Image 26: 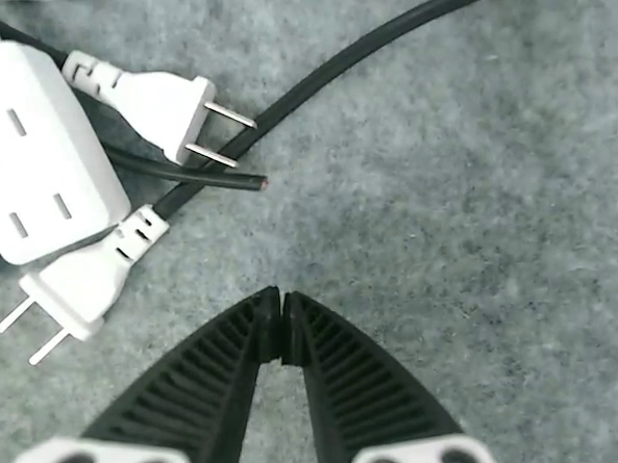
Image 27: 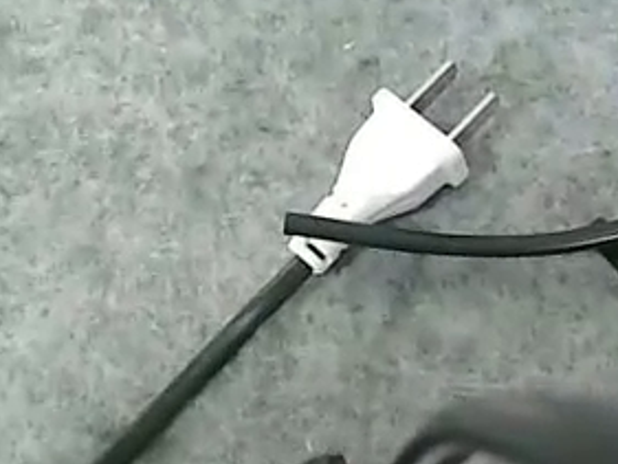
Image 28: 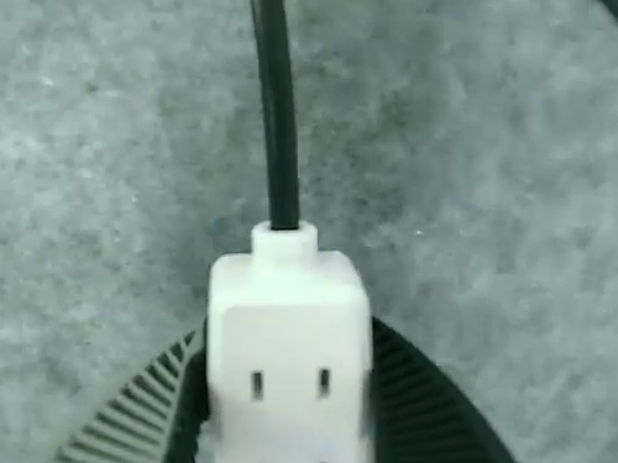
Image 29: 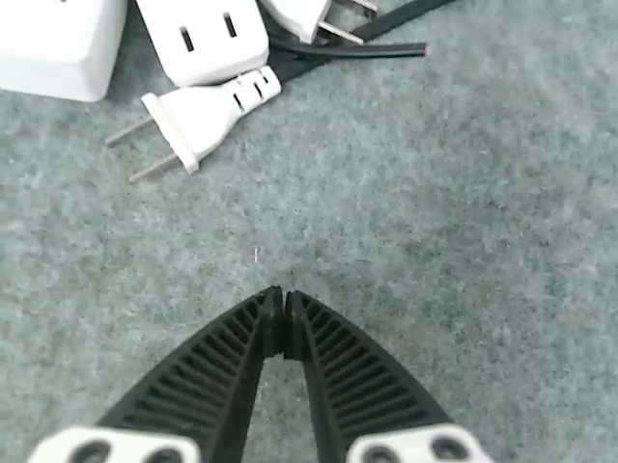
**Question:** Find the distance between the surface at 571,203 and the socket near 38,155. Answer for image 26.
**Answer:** Approx. 15.2 cm.

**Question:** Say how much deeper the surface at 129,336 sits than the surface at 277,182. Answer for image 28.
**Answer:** Approx. 2.9 cm.

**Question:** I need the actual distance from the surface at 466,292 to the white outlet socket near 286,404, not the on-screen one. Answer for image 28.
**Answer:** Approx. 5.8 cm.

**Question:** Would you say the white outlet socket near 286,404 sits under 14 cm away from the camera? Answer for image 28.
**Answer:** Yep.

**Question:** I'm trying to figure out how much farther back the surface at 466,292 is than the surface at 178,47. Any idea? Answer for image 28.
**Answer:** Approx. 2.2 cm.

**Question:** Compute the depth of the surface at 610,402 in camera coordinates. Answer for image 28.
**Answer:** Approx. 15.0 cm.

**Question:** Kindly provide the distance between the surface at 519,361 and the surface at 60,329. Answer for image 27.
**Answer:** Approx. 10.1 cm.

